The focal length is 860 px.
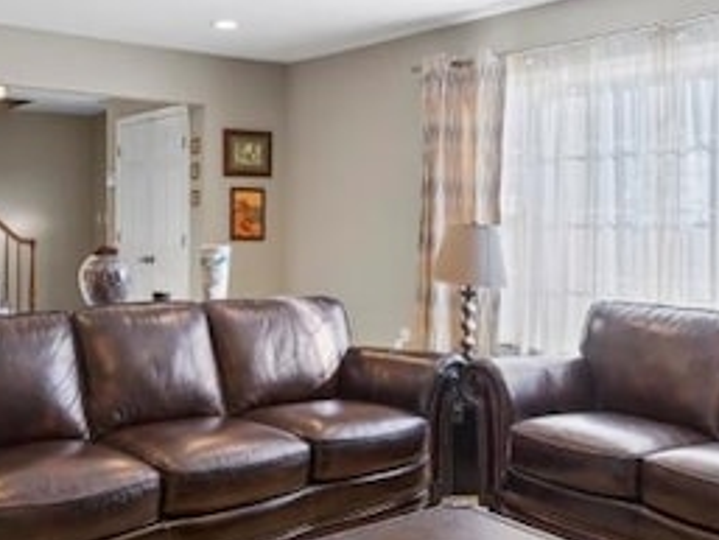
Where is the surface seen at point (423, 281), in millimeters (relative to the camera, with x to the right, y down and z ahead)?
(394, 67, 5334)

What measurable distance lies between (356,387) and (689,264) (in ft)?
5.58

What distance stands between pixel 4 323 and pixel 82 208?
635 centimetres

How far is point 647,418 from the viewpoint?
3.58 m

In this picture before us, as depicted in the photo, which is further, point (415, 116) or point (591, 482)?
point (415, 116)

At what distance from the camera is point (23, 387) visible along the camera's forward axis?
304 centimetres

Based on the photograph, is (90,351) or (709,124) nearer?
(90,351)

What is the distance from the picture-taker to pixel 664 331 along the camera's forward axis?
3.66m

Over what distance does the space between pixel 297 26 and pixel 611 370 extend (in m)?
3.01

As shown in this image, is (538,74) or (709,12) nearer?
(709,12)

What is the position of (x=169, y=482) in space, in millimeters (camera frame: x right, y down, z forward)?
(-614, 684, 2785)

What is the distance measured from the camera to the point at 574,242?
4.65 metres

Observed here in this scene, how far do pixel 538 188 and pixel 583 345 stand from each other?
1.18 meters

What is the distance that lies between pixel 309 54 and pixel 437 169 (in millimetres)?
1711

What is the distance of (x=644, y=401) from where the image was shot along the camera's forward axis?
3619mm

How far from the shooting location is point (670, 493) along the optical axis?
2.89 metres

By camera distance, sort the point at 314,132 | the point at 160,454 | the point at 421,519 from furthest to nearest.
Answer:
the point at 314,132 > the point at 160,454 > the point at 421,519

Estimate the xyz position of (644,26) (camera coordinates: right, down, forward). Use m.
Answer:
(1.42, -1.22, 4.32)

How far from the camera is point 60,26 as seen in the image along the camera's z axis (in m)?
5.46

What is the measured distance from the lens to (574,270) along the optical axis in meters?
4.65

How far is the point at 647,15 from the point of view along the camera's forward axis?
432 cm

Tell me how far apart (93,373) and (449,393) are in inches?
56.9

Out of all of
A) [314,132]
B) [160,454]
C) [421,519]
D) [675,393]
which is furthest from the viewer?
[314,132]
